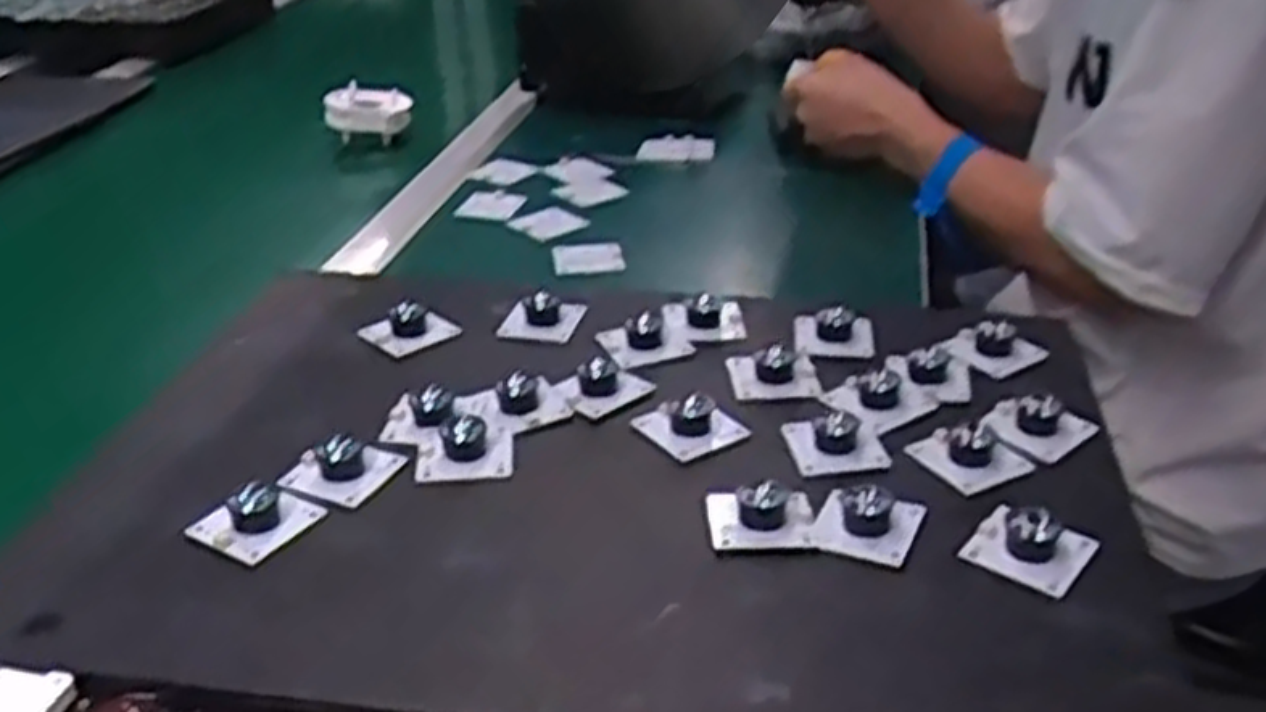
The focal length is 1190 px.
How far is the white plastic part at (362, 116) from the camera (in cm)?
102.7
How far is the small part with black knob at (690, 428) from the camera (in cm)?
58.6
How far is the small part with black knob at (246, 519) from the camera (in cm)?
51.5
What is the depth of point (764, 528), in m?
0.51
